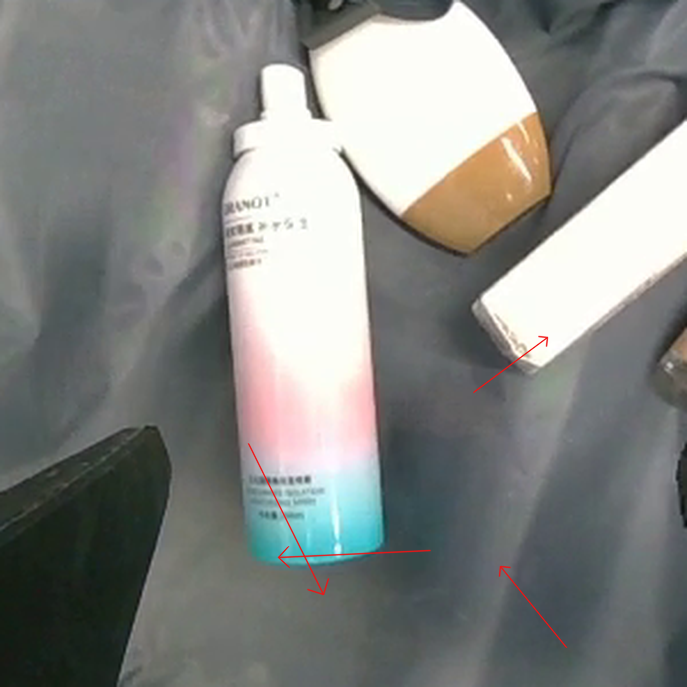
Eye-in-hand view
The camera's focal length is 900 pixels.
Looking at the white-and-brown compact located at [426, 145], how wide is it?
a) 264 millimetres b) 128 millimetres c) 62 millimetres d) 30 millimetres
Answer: c
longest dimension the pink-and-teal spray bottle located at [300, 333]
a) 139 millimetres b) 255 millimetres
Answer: a
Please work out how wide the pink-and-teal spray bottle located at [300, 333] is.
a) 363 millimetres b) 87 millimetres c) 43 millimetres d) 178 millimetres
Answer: c
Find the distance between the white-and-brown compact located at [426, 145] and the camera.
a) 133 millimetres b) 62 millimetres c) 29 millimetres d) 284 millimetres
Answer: d
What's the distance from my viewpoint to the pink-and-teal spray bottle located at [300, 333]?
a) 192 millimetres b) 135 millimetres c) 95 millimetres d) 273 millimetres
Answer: d
